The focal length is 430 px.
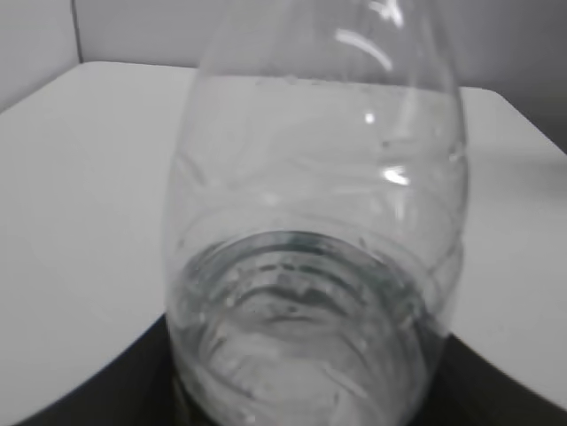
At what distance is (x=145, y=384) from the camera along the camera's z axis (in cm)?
7.7

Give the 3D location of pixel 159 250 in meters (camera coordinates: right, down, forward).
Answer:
(-0.084, 0.035, 0.295)

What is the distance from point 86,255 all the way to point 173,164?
125 mm

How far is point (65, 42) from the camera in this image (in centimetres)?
58.1

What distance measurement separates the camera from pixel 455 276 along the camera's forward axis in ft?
0.936

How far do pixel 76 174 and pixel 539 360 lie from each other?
13.94 inches

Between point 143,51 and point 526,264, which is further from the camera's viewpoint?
point 143,51

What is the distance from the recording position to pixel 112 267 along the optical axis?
0.278 meters

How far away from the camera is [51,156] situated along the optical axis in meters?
0.391

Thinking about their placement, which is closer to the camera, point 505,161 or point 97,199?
point 97,199

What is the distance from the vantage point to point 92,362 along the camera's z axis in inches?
8.62

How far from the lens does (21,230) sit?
0.990 ft

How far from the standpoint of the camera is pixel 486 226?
1.106 ft

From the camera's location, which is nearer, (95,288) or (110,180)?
(95,288)

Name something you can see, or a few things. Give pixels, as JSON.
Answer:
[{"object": "bottle", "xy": [310, 267]}]

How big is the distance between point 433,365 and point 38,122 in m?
0.467

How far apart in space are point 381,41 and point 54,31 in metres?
0.428

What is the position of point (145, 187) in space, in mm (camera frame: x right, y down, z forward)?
(-113, -9, 359)
